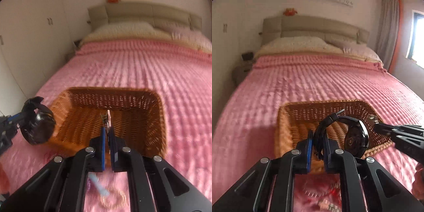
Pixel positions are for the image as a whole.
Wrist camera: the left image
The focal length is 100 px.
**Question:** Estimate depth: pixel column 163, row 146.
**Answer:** Approx. 5 inches

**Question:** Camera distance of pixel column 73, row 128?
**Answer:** Approx. 10 inches

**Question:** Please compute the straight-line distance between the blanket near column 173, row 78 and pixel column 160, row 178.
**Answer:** Approx. 17 inches

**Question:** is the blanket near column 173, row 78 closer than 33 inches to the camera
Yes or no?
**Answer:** Yes

